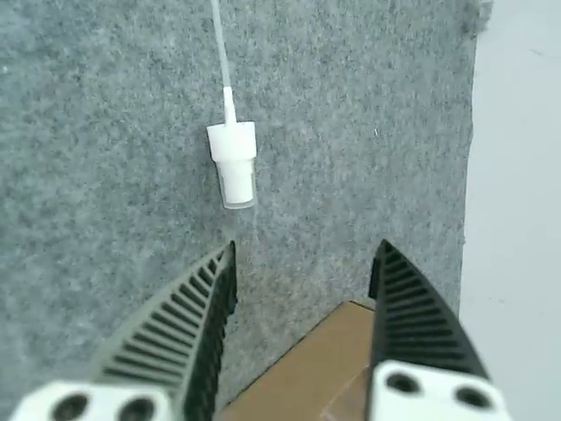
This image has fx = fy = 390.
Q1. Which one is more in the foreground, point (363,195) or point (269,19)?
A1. point (269,19)

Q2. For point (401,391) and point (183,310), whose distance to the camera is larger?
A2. point (183,310)

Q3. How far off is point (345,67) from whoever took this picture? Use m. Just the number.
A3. 0.237

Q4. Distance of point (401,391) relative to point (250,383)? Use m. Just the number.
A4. 0.174

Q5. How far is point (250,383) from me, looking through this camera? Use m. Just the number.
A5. 0.233

